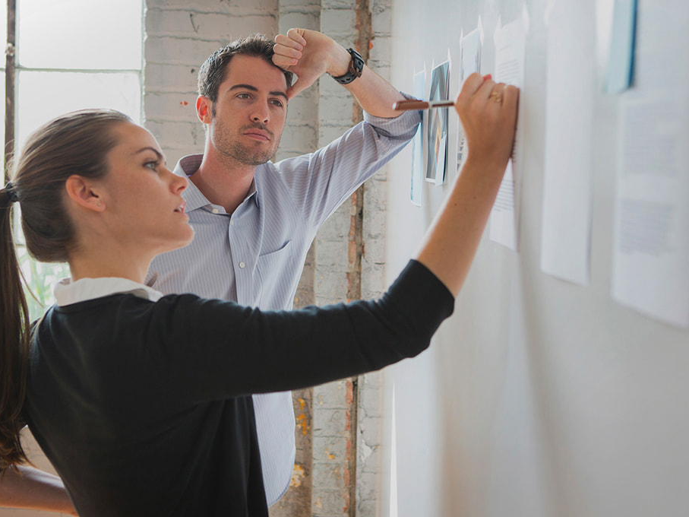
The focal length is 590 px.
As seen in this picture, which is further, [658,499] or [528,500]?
[528,500]

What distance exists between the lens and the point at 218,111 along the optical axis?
59.6 inches

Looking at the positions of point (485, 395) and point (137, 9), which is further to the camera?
point (137, 9)

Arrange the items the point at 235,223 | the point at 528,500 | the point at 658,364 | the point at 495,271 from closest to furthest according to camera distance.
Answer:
the point at 658,364
the point at 528,500
the point at 495,271
the point at 235,223

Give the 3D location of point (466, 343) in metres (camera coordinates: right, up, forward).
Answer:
(0.22, -0.15, 1.06)

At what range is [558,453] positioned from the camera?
0.66m

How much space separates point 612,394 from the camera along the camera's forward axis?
55 centimetres

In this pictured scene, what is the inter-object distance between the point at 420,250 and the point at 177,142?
1871mm

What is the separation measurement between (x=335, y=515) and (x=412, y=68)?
1.78 m

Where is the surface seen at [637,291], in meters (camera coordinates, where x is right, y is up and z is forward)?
(0.25, -0.03, 0.49)

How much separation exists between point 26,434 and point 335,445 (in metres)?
1.31

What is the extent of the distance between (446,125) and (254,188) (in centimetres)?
54

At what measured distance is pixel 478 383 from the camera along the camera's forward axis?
0.98 meters

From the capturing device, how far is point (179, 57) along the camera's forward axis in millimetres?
2380

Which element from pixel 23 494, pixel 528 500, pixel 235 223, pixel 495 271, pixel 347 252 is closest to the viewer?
pixel 528 500

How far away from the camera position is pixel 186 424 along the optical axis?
87 centimetres

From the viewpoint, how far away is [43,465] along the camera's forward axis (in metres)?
2.49

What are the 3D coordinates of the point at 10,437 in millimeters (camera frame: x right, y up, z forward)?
(-546, -292, 961)

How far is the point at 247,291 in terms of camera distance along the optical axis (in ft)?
4.57

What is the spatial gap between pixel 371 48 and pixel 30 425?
174cm

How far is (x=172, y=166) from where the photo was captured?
2.39 metres

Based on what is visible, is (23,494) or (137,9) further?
(137,9)

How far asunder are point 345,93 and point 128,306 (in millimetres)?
1606
